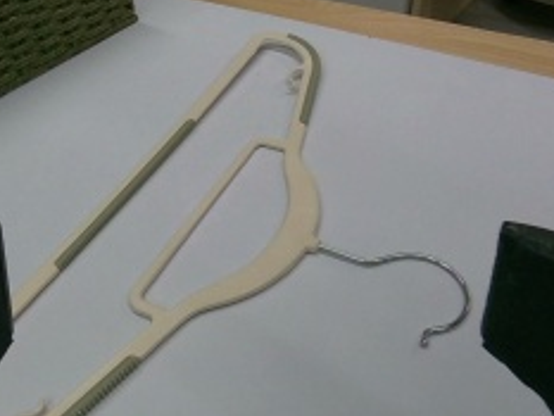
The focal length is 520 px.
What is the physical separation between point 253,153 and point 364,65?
0.445ft

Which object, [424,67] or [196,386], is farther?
[424,67]

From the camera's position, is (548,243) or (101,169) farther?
(101,169)

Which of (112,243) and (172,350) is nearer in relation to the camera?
(172,350)

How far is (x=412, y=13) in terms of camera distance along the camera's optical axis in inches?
59.90

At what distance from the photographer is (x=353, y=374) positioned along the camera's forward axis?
0.232 metres

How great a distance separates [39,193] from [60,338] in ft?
0.393

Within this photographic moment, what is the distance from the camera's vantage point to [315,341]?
0.243m

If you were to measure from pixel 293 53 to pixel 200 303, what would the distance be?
0.849 ft

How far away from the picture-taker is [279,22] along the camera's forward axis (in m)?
0.487

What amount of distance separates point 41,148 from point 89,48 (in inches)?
6.07

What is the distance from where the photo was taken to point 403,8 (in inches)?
59.62

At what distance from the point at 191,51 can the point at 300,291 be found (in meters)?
0.278

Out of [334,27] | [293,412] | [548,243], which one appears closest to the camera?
[548,243]

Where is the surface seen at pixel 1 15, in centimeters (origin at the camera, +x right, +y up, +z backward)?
(-22.0, 15.5, -38.5)

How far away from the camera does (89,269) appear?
0.275m

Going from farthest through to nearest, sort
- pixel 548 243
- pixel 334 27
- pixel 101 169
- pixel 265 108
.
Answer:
pixel 334 27
pixel 265 108
pixel 101 169
pixel 548 243

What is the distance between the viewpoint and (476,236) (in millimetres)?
288

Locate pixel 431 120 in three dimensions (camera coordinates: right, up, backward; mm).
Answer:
(101, 59, -365)

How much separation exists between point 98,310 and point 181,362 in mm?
55

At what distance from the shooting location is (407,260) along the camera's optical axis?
0.278 m

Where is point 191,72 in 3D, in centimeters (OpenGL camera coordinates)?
(-7.2, 11.4, -42.7)

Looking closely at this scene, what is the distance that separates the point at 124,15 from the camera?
48.8cm
